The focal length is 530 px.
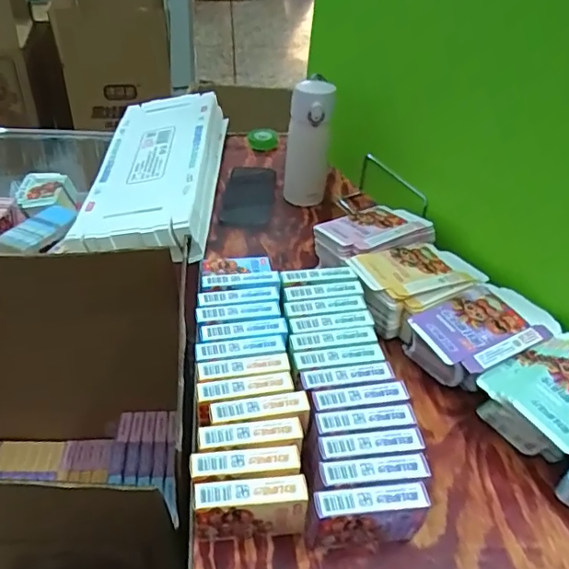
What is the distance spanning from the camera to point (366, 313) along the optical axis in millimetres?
594

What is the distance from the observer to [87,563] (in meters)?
0.68

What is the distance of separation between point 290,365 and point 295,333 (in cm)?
4.3

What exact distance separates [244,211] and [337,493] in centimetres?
49.1

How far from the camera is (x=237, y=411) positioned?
49.0 cm

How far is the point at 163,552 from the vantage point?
2.151ft

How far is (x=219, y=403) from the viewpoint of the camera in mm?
495

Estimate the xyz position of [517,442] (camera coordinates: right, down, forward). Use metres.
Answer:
(0.234, 0.158, 0.558)

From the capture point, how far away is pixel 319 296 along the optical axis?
60.5 centimetres

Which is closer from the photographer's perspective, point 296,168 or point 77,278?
point 77,278

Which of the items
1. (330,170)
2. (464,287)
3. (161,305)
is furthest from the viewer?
(330,170)

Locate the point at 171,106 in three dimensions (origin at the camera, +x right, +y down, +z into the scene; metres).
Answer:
(-0.216, -0.342, 0.992)

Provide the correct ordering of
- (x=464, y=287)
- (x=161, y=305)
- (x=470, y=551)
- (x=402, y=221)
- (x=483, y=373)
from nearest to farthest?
(x=470, y=551) < (x=483, y=373) < (x=464, y=287) < (x=402, y=221) < (x=161, y=305)

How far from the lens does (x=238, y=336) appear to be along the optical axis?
557 mm

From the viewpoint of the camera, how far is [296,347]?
55.1cm

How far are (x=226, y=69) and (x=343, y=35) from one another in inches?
69.09

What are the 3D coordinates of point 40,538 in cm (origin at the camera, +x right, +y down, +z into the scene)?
(-28.0, 29.0, 60.6)

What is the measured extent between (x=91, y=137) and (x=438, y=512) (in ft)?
3.01

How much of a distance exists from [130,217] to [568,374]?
569 mm

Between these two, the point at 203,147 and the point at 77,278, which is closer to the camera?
the point at 77,278

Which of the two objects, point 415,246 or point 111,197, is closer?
point 415,246

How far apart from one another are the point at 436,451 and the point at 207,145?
0.59 metres

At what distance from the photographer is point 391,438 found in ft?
1.58
